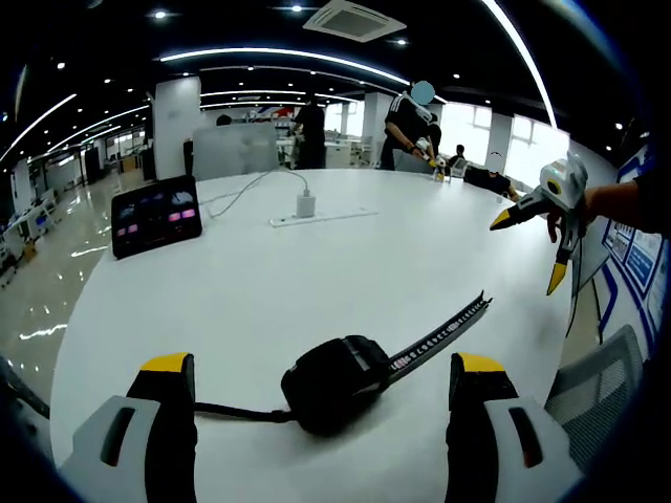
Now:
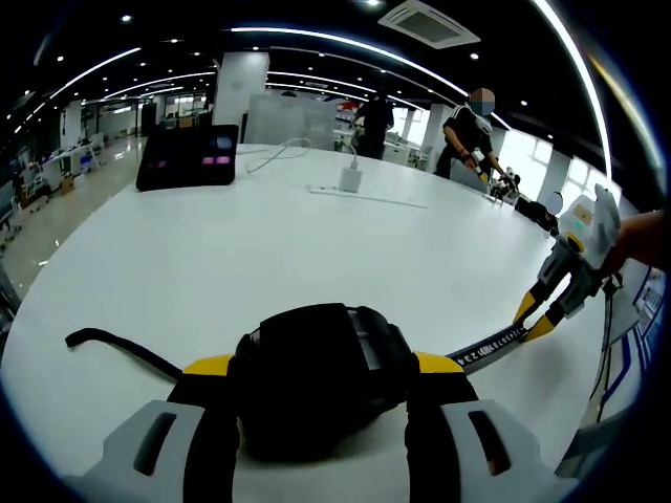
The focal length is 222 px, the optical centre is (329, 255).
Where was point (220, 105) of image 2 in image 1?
[160, 138]
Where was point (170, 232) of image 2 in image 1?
[168, 298]
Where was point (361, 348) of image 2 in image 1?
[356, 360]
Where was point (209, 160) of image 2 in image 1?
[175, 217]
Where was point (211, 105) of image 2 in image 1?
[151, 140]
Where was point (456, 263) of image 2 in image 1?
[414, 261]
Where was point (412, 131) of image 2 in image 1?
[350, 124]
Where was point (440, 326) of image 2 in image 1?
[410, 320]
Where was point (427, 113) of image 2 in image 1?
[361, 104]
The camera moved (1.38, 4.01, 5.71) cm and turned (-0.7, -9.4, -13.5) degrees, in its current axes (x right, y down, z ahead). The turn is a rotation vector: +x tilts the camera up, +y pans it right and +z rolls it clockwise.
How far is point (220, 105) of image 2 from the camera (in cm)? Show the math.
Same point in image 1: (160, 138)
Lens distortion: too large to triangulate
Depth ≈ 369.6 cm
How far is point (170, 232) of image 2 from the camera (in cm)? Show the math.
Same point in image 1: (168, 298)
Lens distortion: too large to triangulate
Depth ≈ 24.7 cm
